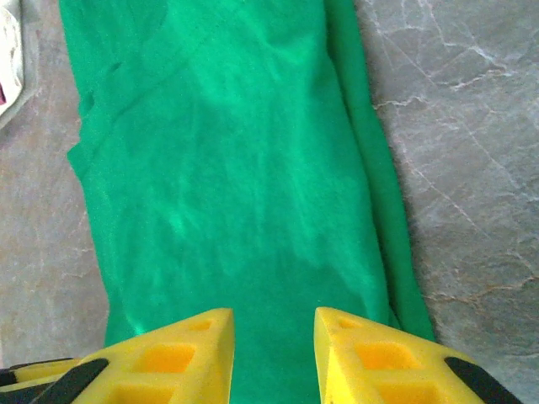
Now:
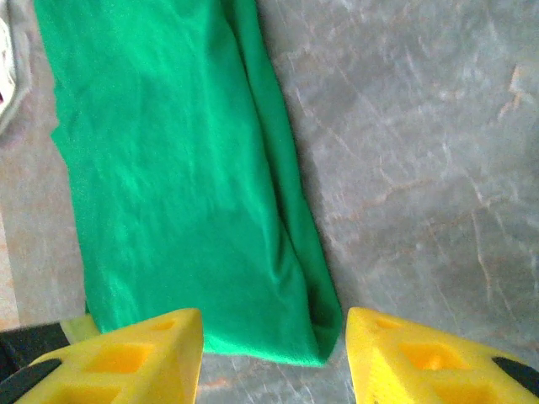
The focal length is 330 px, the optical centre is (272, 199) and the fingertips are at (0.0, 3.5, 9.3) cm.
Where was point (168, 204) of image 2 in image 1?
[223, 251]
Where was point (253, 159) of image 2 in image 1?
[360, 221]
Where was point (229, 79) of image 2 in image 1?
[333, 123]
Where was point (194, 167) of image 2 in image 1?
[262, 213]
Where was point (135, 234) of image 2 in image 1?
[173, 279]
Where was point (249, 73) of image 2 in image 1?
[354, 119]
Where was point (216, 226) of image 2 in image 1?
[288, 285]
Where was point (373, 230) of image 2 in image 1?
[499, 320]
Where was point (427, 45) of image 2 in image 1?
out of view
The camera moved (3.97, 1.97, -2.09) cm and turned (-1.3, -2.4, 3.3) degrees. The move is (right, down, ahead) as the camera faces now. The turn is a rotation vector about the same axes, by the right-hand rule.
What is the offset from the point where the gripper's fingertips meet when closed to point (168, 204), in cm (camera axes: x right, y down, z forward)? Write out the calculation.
Same point in image 1: (223, 251)
Lens distortion: small
Without the rotation = (223, 251) rotated by (1.3, 2.4, -3.3) degrees = (240, 245)
Disparity in x = 240 − 168 = 72 px
Pixels from centre = 240 − 272 = -32 px
Depth = (focal length × move right − pixels from centre × move ahead) ÷ disparity = (330 × 3.97 − (-32) × (-2.09)) ÷ 72 = (1310.1 − 66.88) ÷ 72 = 1243.22 ÷ 72 = 17.3 cm
Right of the camera = (x − centre x) × depth ÷ focal length = (168 − 272) × 17.3 ÷ 330 = -5.5 cm
Down from the camera = (y − centre y) × depth ÷ focal length = (204 − 199) × 17.3 ÷ 330 = 0.3 cm
Offset = (right, down, depth) − fingertips = (-5.5, 0.3, 17.3) − (0.0, 3.5, 9.3) = (-5.5, -3.2, 8.0) cm
Between the fingers? no
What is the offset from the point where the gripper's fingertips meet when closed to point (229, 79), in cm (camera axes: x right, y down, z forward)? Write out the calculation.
Same point in image 1: (333, 123)
Lens distortion: small
Without the rotation = (333, 123) rotated by (1.3, 2.4, -3.3) degrees = (343, 111)
Disparity in x = 343 − 229 = 114 px
Pixels from centre = 343 − 272 = 71 px
Depth = (focal length × move right − pixels from centre × move ahead) ÷ disparity = (330 × 3.97 − 71 × (-2.09)) ÷ 114 = (1310.1 − (-148.39)) ÷ 114 = 1458.49 ÷ 114 = 12.8 cm
Right of the camera = (x − centre x) × depth ÷ focal length = (229 − 272) × 12.8 ÷ 330 = -1.7 cm
Down from the camera = (y − centre y) × depth ÷ focal length = (79 − 199) × 12.8 ÷ 330 = -4.7 cm
Offset = (right, down, depth) − fingertips = (-1.7, -4.7, 12.8) − (0.0, 3.5, 9.3) = (-1.7, -8.2, 3.5) cm
Between the fingers? no
